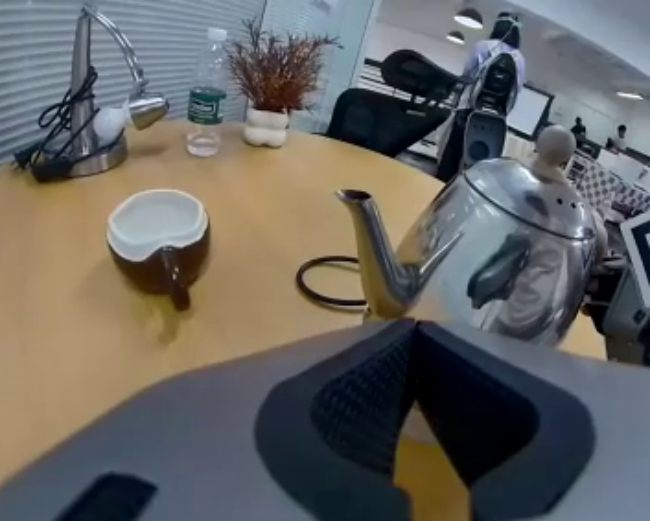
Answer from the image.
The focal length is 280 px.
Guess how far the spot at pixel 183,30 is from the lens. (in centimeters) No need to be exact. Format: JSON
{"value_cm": 67}
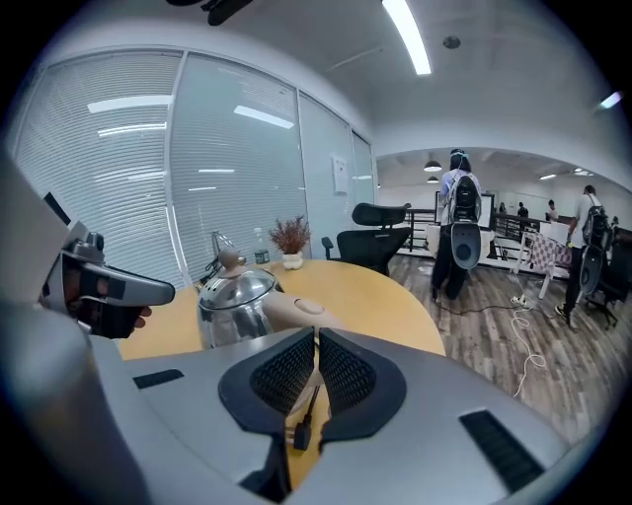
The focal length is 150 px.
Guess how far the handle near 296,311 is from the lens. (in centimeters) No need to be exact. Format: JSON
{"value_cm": 14}
